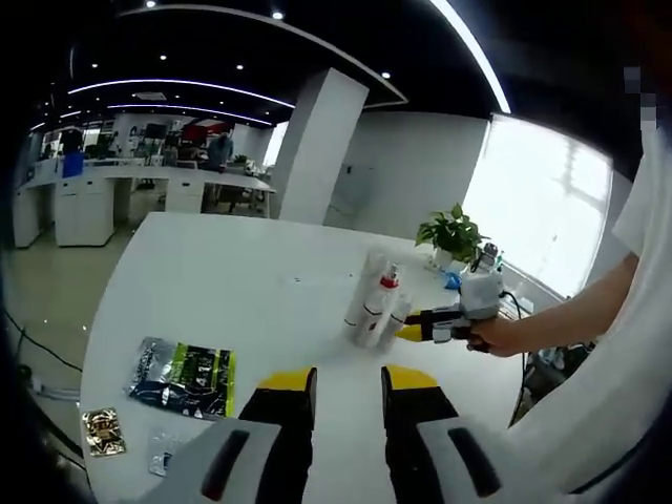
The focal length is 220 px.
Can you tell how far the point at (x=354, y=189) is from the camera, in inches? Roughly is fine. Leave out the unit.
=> 137
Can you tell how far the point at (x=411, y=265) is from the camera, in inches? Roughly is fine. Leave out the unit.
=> 42
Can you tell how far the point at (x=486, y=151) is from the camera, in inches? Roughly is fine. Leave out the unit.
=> 80
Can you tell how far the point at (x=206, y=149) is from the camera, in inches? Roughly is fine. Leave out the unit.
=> 124
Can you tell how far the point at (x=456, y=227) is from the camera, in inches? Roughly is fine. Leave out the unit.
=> 40
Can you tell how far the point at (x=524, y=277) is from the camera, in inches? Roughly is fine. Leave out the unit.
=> 67
